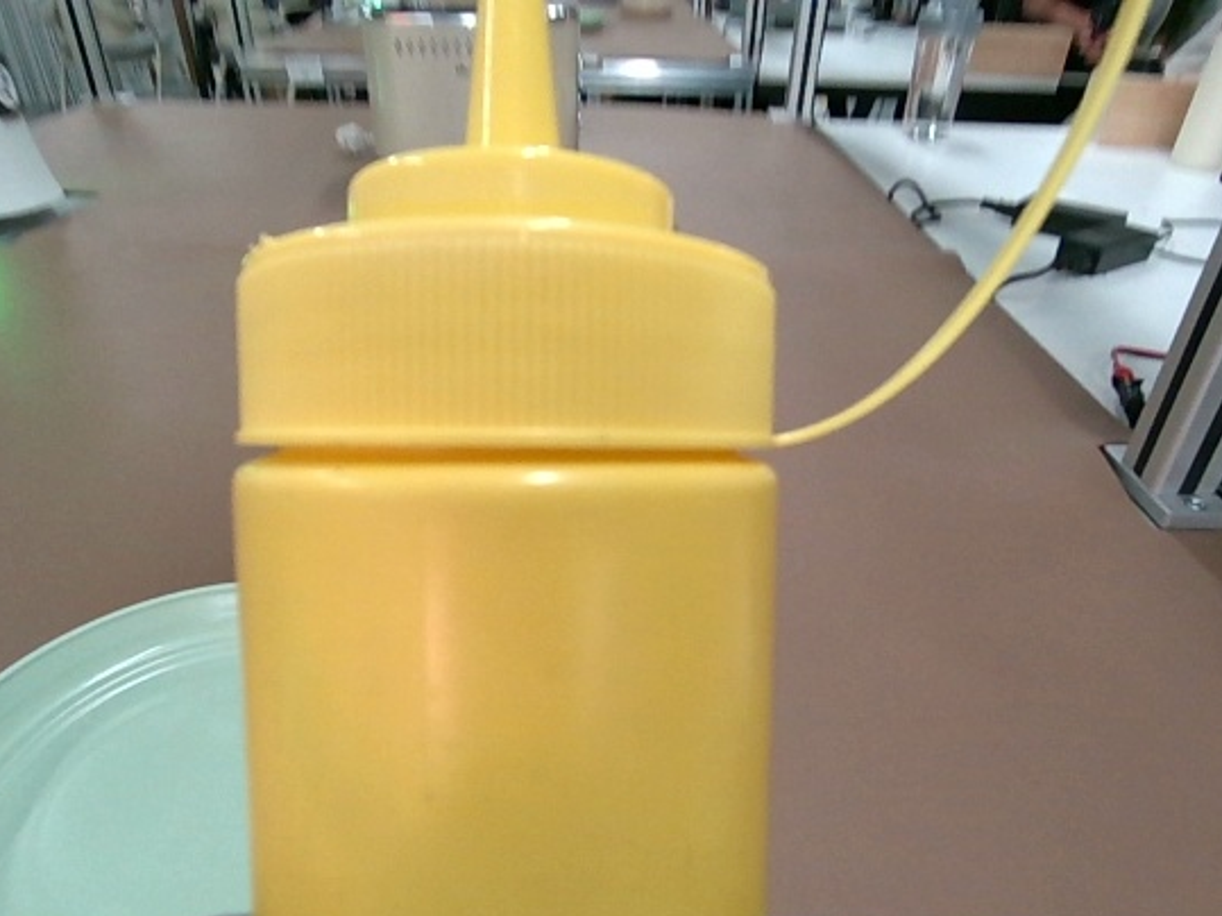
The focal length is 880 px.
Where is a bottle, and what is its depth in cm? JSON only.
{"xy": [506, 515], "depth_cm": 7.8}
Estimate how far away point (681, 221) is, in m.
0.95
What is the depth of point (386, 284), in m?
0.08
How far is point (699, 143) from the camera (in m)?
1.28
